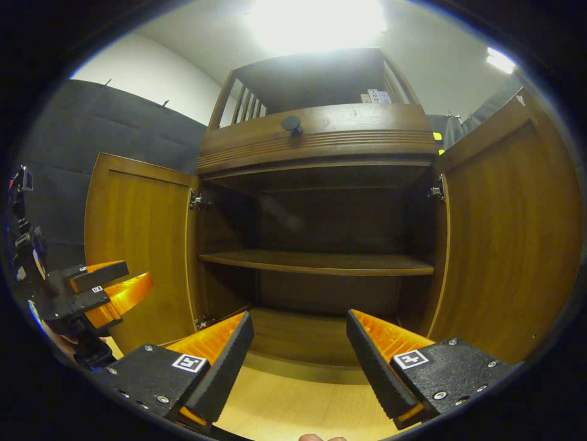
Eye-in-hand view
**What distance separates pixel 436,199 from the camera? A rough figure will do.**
The camera is 25 cm from pixel 436,199.

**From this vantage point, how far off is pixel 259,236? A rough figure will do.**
Close to 66 cm.

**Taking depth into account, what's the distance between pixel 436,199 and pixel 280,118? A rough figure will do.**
Around 34 cm, point to point.

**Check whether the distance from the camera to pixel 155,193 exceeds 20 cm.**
yes

